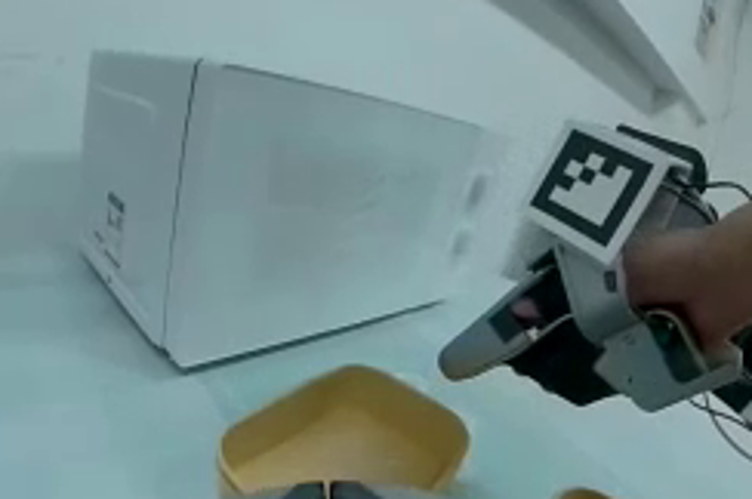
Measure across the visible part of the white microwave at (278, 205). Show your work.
Physical size ≈ 23.8 cm
Edges: (252, 350), (302, 80)
Apparent size = √((302 - 252)² + (350 - 80)²) = 275 px
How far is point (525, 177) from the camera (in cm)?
138.6
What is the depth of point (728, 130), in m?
2.190
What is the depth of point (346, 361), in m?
0.469
